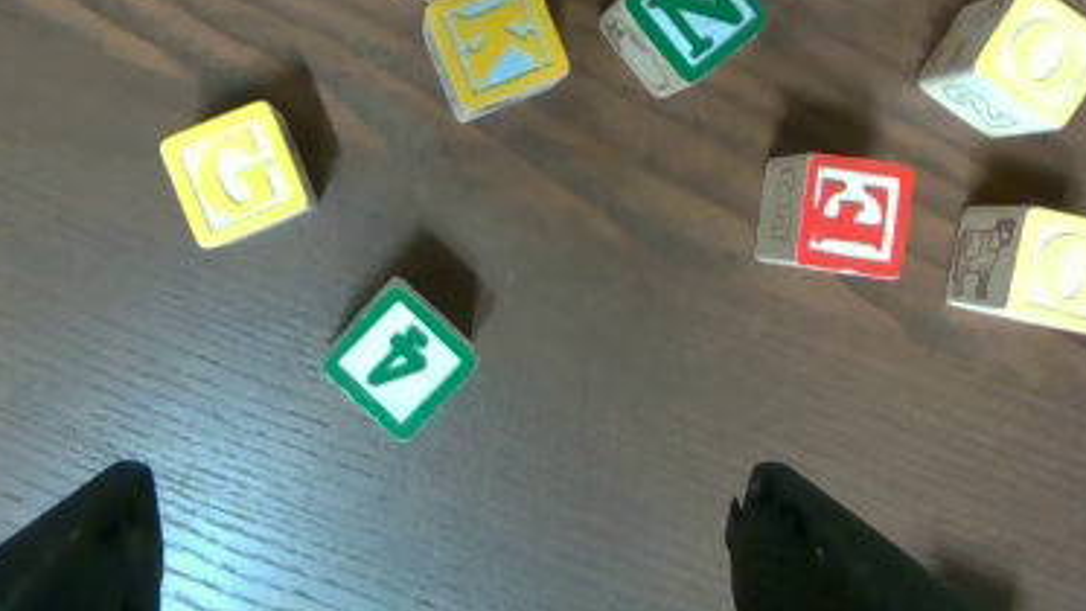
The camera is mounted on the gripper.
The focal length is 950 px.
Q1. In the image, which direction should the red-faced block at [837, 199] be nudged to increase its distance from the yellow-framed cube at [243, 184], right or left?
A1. right

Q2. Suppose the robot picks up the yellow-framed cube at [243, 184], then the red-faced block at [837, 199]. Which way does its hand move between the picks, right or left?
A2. right

